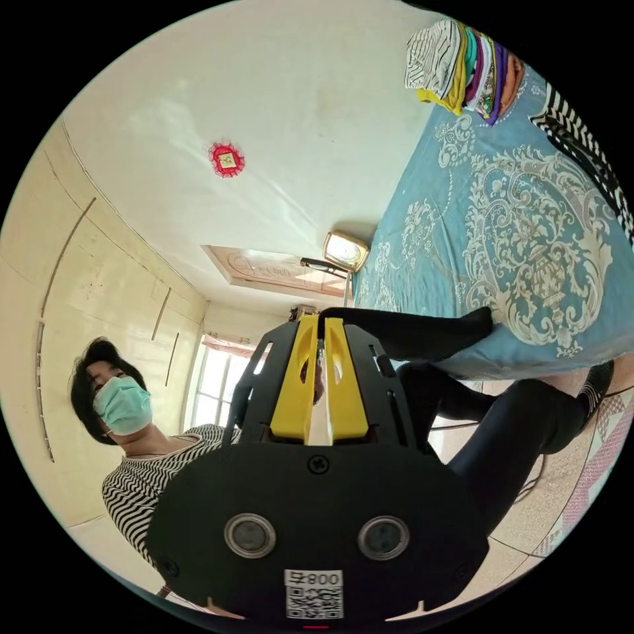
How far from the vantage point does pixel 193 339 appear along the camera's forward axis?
338.7 centimetres

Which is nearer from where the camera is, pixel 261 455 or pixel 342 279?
pixel 261 455

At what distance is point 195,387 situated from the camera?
11.321ft

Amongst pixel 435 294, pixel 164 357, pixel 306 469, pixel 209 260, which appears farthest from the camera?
pixel 164 357

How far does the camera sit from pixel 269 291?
2741mm

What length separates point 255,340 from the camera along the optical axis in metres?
3.50

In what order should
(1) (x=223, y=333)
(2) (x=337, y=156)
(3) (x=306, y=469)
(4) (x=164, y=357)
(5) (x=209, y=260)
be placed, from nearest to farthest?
(3) (x=306, y=469) < (2) (x=337, y=156) < (5) (x=209, y=260) < (4) (x=164, y=357) < (1) (x=223, y=333)

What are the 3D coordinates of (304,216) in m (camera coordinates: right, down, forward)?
(-0.115, -0.785, 1.245)

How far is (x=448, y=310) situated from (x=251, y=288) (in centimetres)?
274.0

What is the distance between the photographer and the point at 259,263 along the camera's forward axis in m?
2.16

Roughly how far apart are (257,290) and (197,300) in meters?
1.64

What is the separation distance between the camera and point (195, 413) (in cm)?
334.2

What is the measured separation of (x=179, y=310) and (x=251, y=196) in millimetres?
2795

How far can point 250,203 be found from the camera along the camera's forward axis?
1163 millimetres

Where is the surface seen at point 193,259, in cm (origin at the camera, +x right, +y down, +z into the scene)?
(-170.4, -84.1, 209.0)

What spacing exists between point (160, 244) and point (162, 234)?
27.1cm

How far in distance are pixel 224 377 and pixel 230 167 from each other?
3748 millimetres

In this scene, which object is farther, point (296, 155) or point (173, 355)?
point (173, 355)

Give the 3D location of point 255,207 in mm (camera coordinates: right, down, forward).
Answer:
(-490, -870, 1207)

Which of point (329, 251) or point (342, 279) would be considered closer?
point (329, 251)

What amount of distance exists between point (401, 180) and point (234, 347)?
3.69m

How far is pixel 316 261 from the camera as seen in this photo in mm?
1803

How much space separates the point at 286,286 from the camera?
2.72 m
